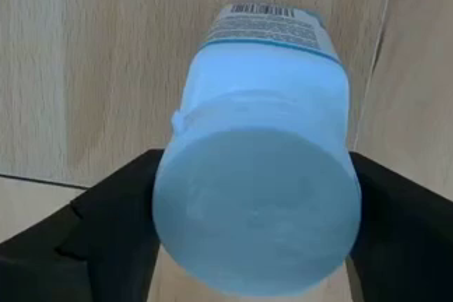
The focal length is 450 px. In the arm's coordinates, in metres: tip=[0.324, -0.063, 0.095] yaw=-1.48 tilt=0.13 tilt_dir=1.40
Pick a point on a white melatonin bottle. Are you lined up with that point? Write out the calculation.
White melatonin bottle: pixel (262, 169)
Spot straight below the gripper: (254, 175)
Error right in the image ≈ 0.002 m
Error up in the image ≈ 0.016 m
Image right, in the arm's axes = (cos(yaw), sin(yaw)) = (cos(-1.48), sin(-1.48)) = (0.091, -0.996)
Image up, in the arm's axes = (-sin(yaw), cos(yaw)) = (0.996, 0.091)
Move = error right · image right + error up · image up = 0.002 · (0.091, -0.996) + 0.016 · (0.996, 0.091) = (0.016, -0.001) m
Goal = tip + move = (0.324, -0.063) + (0.016, -0.001) = (0.340, -0.064) m
Length of the move = √(0.016² + (-0.001)²) = 0.016 m
Lined up (within 0.02 m)? 0.016 < 0.02, so yes
